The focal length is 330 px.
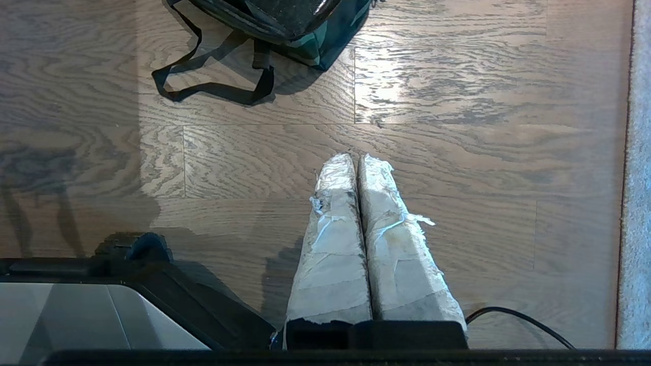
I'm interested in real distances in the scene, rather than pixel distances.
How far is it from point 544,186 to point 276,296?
0.50 meters

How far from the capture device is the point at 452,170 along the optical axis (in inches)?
22.01

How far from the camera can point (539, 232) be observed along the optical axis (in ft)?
1.85

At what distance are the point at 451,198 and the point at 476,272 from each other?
13.8 centimetres

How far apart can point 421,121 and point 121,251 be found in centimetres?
50.6

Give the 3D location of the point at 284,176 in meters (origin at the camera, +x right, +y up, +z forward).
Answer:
(-0.076, 0.016, 0.571)

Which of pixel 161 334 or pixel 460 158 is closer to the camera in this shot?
pixel 161 334

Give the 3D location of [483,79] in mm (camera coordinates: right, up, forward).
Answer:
(261, 178, 547)

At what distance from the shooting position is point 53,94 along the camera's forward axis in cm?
57.1

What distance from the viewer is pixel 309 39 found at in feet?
1.38

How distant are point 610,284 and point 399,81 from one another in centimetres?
52.0

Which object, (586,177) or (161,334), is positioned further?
(586,177)

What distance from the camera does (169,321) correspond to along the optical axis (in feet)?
1.11

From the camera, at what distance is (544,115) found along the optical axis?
0.55 metres

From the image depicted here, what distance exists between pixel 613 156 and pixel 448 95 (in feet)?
0.99

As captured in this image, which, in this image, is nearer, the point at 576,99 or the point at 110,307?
the point at 110,307

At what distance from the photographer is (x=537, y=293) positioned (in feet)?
1.88

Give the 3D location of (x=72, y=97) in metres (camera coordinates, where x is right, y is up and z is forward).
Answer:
(-0.447, 0.156, 0.571)

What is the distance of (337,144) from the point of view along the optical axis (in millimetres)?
563

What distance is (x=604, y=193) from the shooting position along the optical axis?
1.840ft

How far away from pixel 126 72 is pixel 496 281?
29.06 inches
